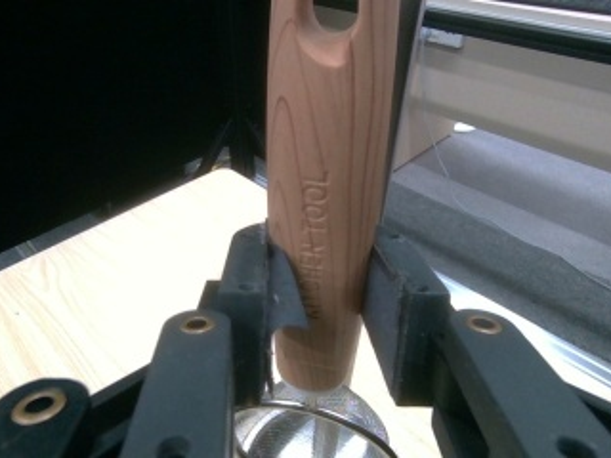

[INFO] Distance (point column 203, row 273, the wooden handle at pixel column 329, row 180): 0.47 m.
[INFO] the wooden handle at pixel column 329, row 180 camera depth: 0.09 m.
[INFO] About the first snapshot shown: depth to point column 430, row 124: 1.96 m.
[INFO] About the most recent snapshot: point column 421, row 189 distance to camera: 1.82 m.
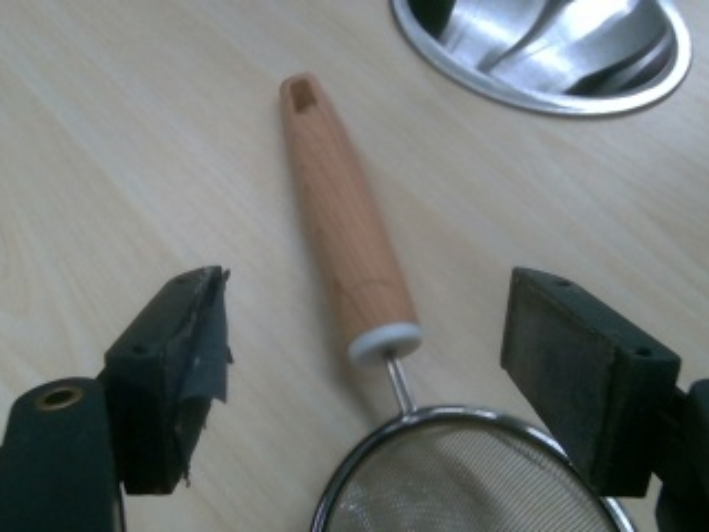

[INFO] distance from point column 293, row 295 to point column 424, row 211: 0.06 m.
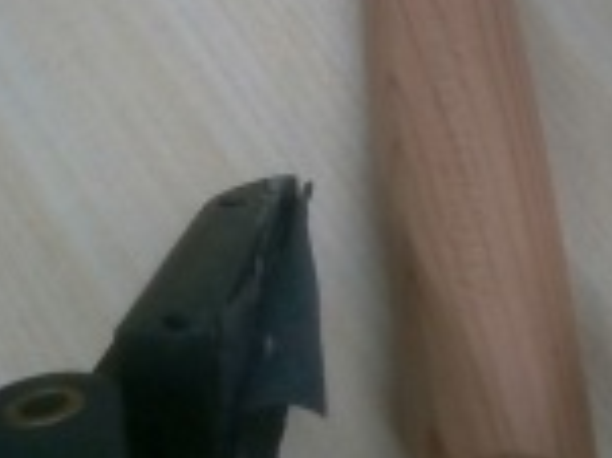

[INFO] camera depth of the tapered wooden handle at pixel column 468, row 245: 0.11 m.
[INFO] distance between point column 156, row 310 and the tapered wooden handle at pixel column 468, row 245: 0.05 m.
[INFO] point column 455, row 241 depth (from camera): 0.11 m.
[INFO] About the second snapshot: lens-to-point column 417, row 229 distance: 0.17 m.
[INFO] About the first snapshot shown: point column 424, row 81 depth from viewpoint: 1.63 m.
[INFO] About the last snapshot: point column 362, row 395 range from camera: 0.13 m.
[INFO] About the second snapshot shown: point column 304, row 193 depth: 0.16 m.
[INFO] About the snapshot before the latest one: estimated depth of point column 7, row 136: 0.17 m.
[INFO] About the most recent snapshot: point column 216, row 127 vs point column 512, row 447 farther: Point column 216, row 127.
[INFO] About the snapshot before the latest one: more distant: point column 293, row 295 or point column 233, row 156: Point column 233, row 156.
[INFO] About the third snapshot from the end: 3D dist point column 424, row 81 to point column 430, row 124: 0.36 m.
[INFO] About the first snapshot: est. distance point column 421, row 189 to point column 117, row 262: 1.49 m.
